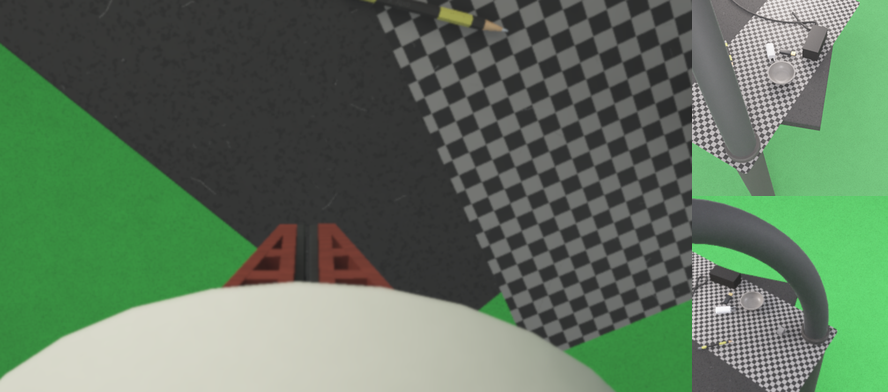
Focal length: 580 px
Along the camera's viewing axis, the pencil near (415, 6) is 33 cm out.
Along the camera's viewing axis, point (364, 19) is 34 cm out.
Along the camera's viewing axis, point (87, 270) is 109 cm out.
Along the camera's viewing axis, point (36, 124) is 96 cm out.
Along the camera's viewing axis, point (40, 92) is 94 cm out.
